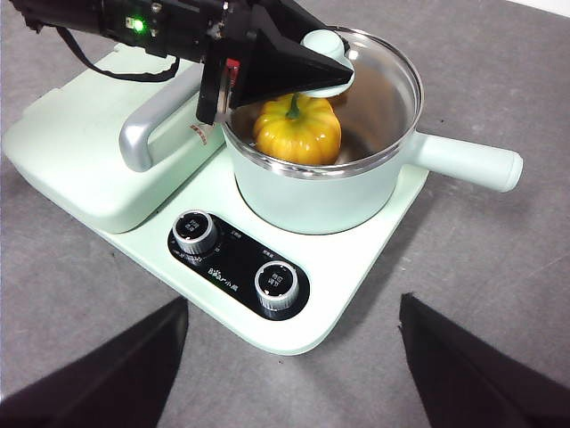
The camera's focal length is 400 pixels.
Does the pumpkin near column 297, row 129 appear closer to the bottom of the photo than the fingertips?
No.
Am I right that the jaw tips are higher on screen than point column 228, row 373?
Yes.
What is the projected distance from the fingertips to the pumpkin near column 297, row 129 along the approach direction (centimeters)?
I'd say 24.3 cm.
